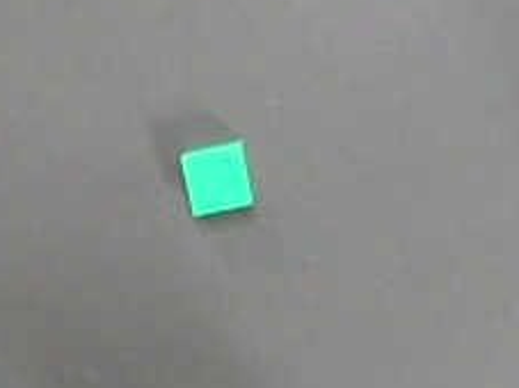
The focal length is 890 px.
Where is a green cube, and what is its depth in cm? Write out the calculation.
Pixel: (216, 172)
Edge pixels: (211, 146), (224, 211)
Apparent span = sqrt((224 - 211)^2 + (211 - 146)^2) = 66 px
Physical span: about 3.9 cm
Distance from the camera = focal length * physical span / apparent span = 890 * 3.9 / 66 = 52.6 cm
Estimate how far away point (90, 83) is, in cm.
52.7
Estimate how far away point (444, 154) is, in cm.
52.9
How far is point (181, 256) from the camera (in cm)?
55.1
